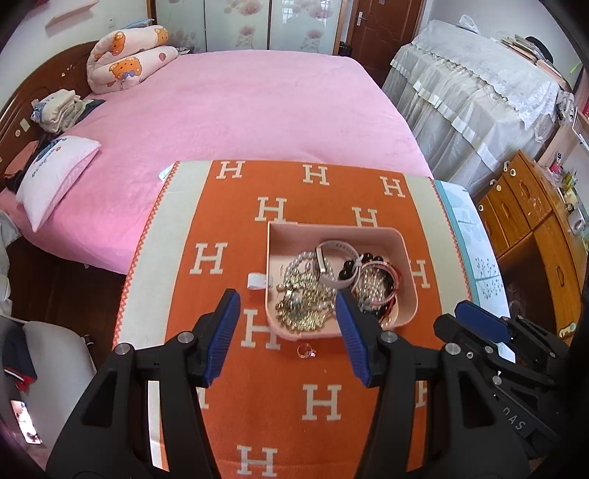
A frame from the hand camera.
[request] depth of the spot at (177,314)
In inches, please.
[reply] 9.5 inches
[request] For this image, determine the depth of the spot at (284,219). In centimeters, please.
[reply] 33.1 centimeters
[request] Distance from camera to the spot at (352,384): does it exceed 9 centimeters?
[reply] yes
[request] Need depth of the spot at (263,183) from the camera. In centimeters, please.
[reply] 36.7 centimeters
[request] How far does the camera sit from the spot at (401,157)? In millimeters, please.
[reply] 658 millimeters
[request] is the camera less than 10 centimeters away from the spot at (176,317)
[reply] no
